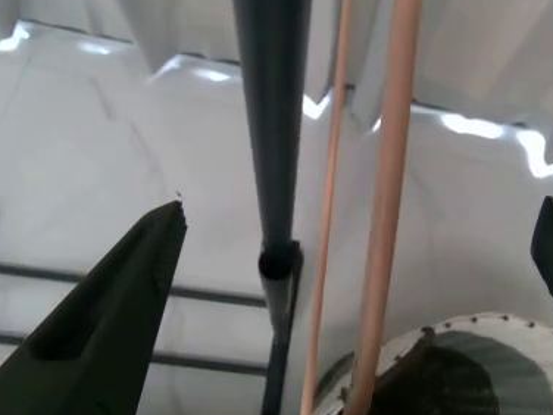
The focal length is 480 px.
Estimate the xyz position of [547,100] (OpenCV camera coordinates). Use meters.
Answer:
(0.625, -0.247, 1.044)

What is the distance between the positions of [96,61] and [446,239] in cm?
97.0

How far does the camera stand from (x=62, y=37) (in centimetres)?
127.0

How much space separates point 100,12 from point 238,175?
50.4cm

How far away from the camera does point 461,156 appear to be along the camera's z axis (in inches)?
45.79

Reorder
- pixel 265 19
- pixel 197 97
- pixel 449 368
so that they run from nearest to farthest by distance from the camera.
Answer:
1. pixel 265 19
2. pixel 449 368
3. pixel 197 97

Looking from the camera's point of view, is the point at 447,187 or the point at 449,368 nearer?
the point at 449,368

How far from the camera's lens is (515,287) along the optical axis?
1.063 meters

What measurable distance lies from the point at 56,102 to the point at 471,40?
967 millimetres

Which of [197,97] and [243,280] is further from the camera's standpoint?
[197,97]

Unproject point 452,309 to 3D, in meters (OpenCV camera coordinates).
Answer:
(0.401, 0.233, 1.043)

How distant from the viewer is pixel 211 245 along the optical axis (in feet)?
3.606

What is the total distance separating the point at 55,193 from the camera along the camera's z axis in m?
1.141

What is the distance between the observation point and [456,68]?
1.033 metres

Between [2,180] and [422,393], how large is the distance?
1049 mm

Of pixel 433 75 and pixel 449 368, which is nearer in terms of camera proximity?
pixel 449 368

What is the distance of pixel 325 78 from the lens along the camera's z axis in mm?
1080

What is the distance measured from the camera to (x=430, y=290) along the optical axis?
1060 mm

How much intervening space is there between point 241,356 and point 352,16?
28.49 inches

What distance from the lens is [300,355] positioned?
39.71 inches

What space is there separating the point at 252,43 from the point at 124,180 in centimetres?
108.6

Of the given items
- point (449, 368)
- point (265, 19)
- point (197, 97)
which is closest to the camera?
point (265, 19)

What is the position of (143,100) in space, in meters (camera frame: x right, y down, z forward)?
(-0.322, -0.260, 1.216)
